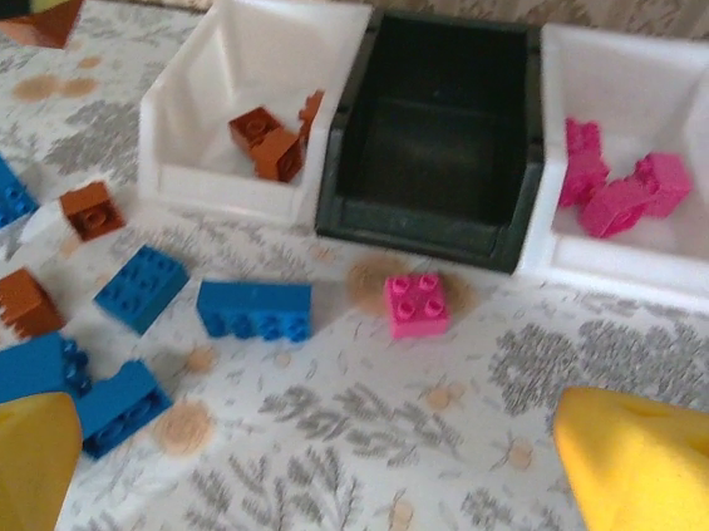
Which edge of the photo, left or right, is the pink bricks farther from?
(1) right
(2) left
-> (2)
Which side of the pink bricks would you tap to send it toward the middle of the picture, right or left?
(1) left
(2) right
-> (2)
If this picture were rotated 90 degrees clockwise, which of the pink bricks or the long blue brick located at (257,309) would be further left?
(1) the pink bricks
(2) the long blue brick
-> (2)
Turn the picture upside down. Is the pink square brick located at (417,303) now to the left or right of the long blue brick located at (257,309)?
(1) left
(2) right
-> (1)
To approach the long blue brick located at (257,309) from the side facing the pink square brick located at (417,303), do I come in from the right or left, in the camera view?
(1) right
(2) left
-> (1)
